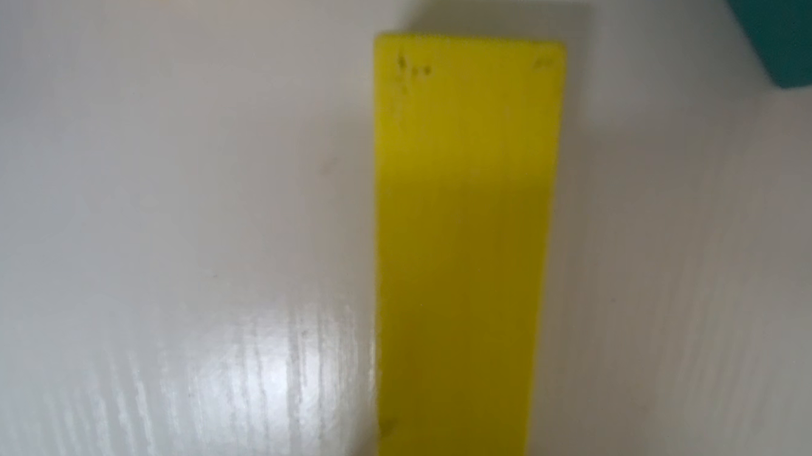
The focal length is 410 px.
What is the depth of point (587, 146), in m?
0.079
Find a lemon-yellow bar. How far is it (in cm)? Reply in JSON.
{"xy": [465, 95], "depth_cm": 6.4}
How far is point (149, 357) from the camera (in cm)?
8.8
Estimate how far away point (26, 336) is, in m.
0.085
